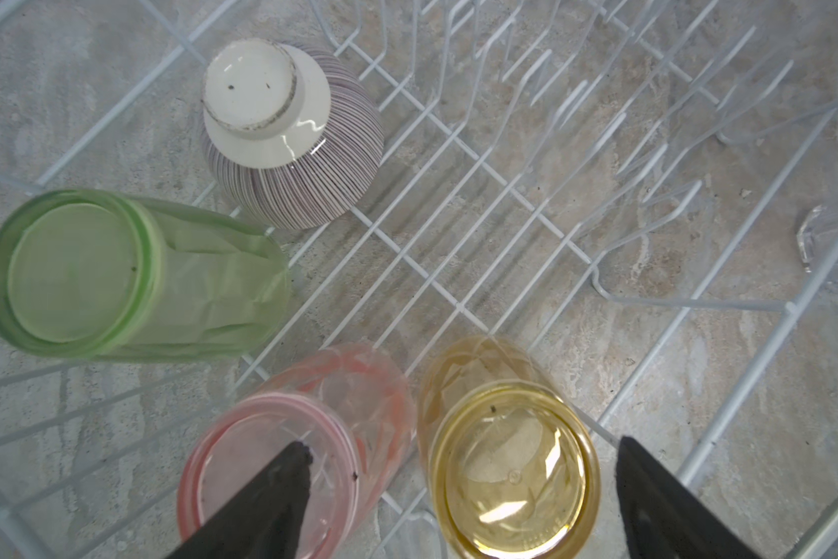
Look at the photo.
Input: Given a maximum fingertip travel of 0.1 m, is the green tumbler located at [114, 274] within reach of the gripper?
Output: no
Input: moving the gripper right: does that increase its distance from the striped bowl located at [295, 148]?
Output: yes
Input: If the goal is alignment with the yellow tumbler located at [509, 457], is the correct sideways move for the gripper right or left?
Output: right
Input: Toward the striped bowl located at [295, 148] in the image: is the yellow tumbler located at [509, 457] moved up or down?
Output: up
